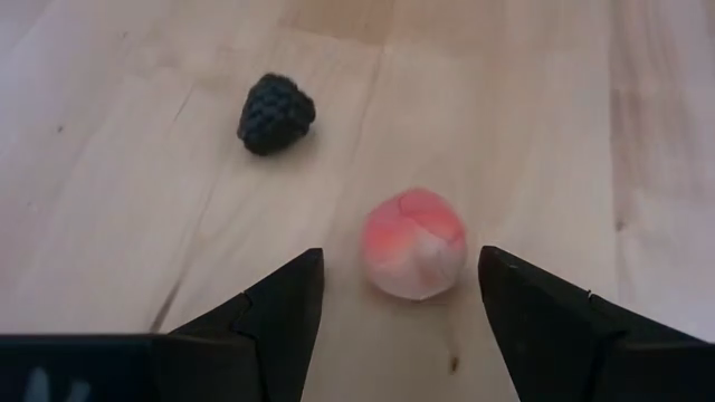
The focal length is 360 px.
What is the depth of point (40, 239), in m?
0.110
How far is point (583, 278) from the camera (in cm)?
11.7
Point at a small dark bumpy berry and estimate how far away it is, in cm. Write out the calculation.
Pixel: (279, 107)
Edge pixels: (244, 144), (300, 89)
Size in pixels = √((300 − 244)² + (144 − 89)²) = 78 px
Actual size ≈ 2.5 cm
Depth = focal length × actual size / size in pixels = 360 × 2.5 / 78 = 11.5 cm
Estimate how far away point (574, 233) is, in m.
0.122
